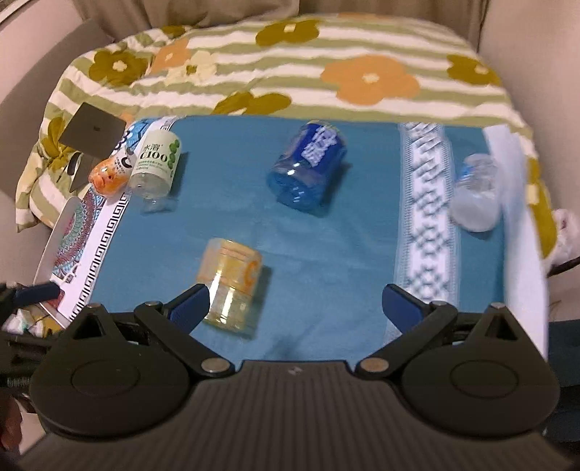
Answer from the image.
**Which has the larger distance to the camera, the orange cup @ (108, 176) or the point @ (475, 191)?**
the orange cup

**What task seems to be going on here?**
Possibly picking up or sorting cups

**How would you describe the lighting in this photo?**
Bright and fairly even

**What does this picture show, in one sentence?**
A black two-fingered gripper hovers over a blue surface with several cup-like objects on it, next to a striped fabric with a floral pattern.

